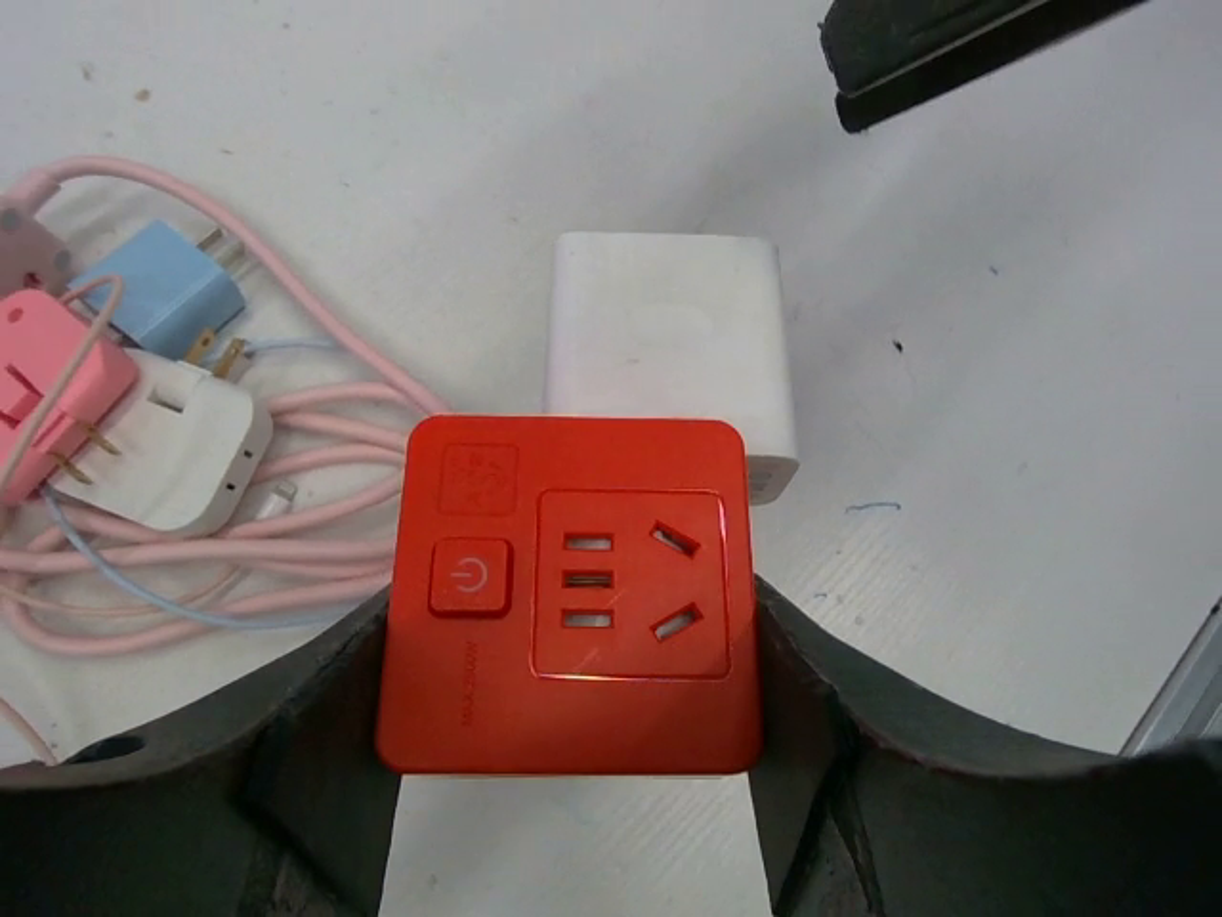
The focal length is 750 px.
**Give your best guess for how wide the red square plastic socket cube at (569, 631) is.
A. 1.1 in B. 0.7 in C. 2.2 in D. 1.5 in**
C

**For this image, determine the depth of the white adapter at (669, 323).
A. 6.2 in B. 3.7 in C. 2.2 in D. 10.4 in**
A

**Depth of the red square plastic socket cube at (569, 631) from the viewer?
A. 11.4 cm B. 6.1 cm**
A

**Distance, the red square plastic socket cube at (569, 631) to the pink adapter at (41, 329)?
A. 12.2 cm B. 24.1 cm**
B

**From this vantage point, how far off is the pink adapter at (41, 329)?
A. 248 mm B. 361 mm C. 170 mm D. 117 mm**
A

